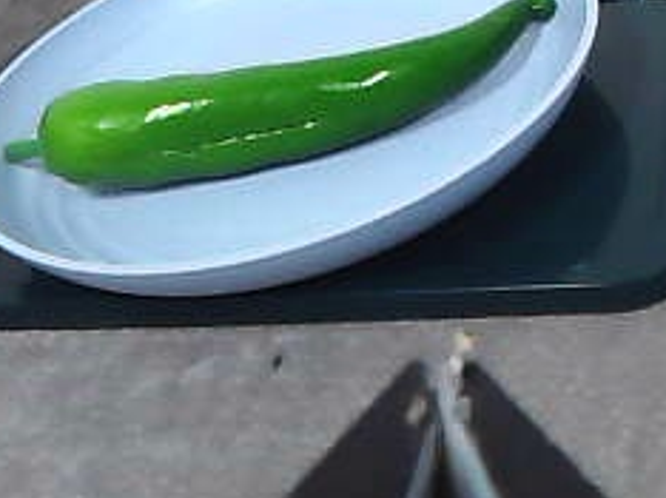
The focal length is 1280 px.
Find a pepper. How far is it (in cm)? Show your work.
Location: (175, 129)
Opposite edges: (8, 161), (498, 59)
Apparent span = sqrt((498 - 8)^2 + (161 - 59)^2) = 501 px
Real span: about 15.2 cm
Depth = focal length * real span / apparent span = 1280 * 15.2 / 501 = 38.8 cm
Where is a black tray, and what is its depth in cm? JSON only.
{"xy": [599, 223], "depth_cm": 33.6}
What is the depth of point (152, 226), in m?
0.374
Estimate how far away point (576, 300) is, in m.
0.316
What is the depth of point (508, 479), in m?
0.101
